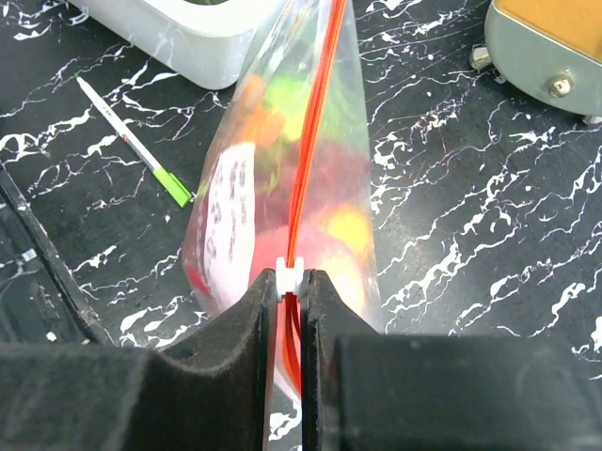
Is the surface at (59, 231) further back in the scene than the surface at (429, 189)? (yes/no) No
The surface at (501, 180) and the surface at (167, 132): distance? 36.2 centimetres
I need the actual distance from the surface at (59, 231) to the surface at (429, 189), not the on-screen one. 36.5 centimetres
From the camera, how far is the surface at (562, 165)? 46.4 centimetres
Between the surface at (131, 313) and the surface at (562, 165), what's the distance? 49.1 centimetres
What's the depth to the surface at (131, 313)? 36.8 centimetres
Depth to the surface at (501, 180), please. 44.9 centimetres
